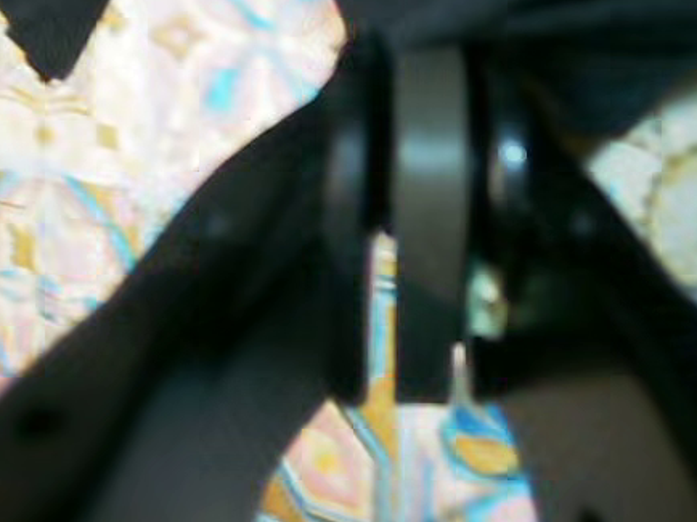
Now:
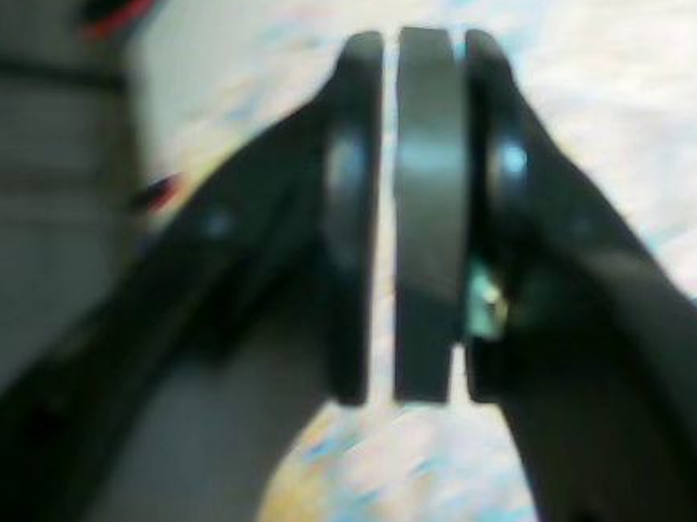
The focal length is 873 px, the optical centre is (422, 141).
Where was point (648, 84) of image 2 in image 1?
out of view
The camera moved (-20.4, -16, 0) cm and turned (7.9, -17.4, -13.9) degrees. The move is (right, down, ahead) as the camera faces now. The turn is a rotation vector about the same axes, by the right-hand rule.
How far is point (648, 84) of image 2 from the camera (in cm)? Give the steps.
Match in image 1: out of view, so can't triangulate
Estimated depth ≈ 41.4 cm
